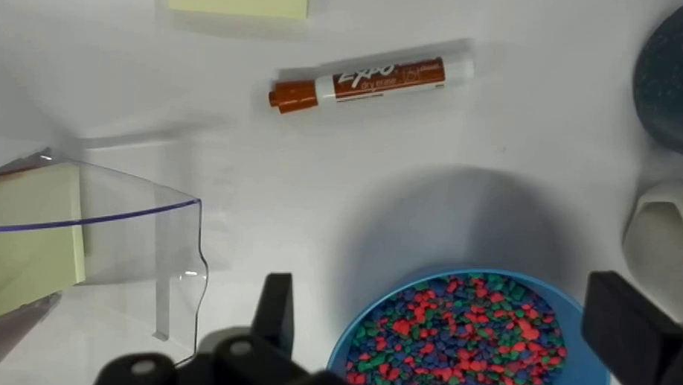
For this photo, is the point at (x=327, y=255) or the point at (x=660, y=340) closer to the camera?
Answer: point at (x=660, y=340)
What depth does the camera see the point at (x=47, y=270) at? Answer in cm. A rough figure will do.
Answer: 33
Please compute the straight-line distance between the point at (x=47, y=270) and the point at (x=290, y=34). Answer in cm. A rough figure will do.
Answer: 20
